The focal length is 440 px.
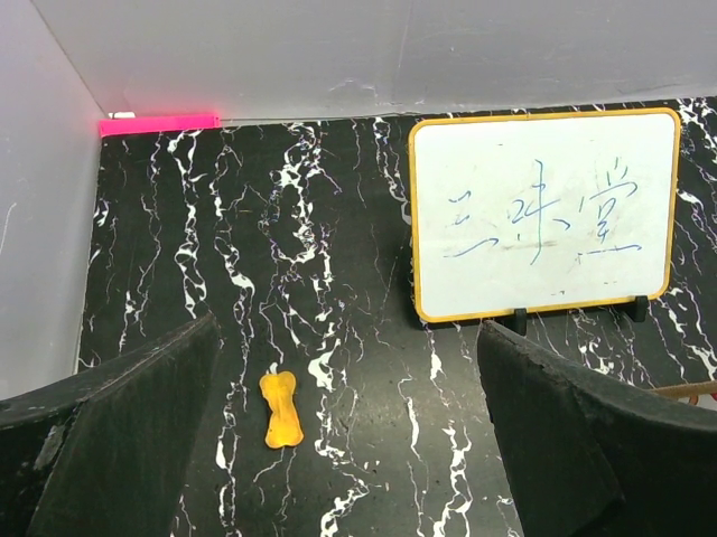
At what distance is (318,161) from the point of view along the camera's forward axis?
1.918 feet

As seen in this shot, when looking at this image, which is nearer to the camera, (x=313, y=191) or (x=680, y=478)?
(x=680, y=478)

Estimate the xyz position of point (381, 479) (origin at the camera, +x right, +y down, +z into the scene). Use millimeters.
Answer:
(31, 207, 435)

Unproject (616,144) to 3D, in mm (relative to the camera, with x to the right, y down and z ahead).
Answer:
(284, -135, 463)

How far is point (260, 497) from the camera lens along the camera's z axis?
16.66 inches

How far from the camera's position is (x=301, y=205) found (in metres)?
0.556

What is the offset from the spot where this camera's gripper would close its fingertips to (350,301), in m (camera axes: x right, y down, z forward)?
(0.002, 0.016, 0.359)

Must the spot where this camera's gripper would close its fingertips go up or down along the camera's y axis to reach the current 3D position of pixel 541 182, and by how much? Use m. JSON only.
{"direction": "up", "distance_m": 0.112}

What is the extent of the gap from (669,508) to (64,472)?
9.1cm

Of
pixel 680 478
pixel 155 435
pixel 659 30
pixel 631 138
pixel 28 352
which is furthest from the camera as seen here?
pixel 659 30

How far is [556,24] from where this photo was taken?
0.538 meters

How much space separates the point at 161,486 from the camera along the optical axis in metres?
0.106

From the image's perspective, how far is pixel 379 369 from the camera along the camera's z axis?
1.571ft

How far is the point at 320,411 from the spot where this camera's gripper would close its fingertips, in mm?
335

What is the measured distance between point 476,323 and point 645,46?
17.71 inches

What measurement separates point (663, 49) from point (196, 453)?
2.535 feet

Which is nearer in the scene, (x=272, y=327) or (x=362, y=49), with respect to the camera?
(x=272, y=327)

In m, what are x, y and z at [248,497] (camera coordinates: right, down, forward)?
(-0.099, 0.219, 0.423)

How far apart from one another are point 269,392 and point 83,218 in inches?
12.25

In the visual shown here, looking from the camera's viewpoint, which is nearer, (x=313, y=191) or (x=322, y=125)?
(x=313, y=191)

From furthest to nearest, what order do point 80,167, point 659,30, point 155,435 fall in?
point 659,30
point 80,167
point 155,435

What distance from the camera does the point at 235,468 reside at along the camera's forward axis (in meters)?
0.432

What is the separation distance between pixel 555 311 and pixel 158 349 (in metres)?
0.502

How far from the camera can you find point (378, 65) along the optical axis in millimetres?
565

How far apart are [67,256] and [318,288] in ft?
0.928

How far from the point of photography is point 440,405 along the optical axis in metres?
0.467

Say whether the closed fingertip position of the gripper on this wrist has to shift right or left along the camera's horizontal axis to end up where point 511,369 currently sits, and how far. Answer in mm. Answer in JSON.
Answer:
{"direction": "right", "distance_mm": 44}
